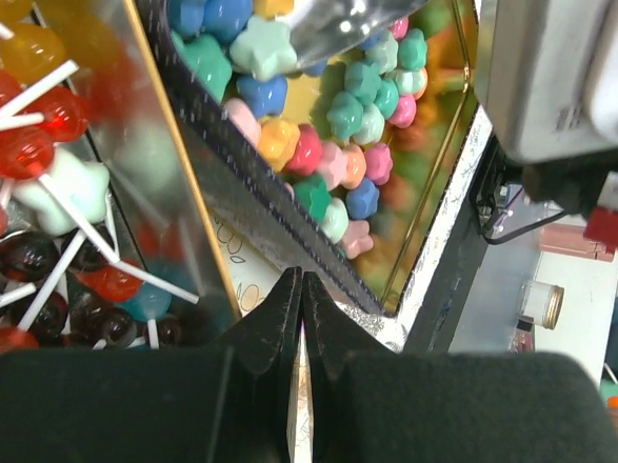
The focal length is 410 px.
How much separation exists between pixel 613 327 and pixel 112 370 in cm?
275.7

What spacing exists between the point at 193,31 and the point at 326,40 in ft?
0.200

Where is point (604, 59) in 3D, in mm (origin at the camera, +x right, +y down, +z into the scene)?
(46, -27, 64)

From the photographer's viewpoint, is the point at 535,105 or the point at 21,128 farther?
the point at 21,128

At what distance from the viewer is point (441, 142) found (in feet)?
0.823

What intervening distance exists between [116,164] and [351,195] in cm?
13.5

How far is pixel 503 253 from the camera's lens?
616 mm

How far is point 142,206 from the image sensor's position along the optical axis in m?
0.126

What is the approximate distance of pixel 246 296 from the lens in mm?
195

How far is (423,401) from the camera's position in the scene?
3.1 centimetres

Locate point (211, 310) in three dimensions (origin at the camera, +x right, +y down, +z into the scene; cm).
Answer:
(-3.2, 2.6, 13.4)

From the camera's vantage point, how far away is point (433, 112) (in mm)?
265

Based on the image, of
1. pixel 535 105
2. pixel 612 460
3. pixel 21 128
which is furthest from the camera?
pixel 21 128

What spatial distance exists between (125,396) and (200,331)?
116 millimetres

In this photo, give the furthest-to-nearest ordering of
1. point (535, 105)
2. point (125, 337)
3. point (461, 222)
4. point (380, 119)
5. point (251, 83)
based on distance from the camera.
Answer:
point (461, 222), point (380, 119), point (251, 83), point (125, 337), point (535, 105)

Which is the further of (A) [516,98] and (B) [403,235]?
(B) [403,235]

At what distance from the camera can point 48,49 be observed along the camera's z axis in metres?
0.105

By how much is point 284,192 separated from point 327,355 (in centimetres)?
6.7

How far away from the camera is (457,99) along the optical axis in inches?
10.23

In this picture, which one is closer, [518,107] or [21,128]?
[518,107]

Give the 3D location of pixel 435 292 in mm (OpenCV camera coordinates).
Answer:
(123, 59, 403)

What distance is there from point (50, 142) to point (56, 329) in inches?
2.21

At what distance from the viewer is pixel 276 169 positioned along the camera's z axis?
0.176m
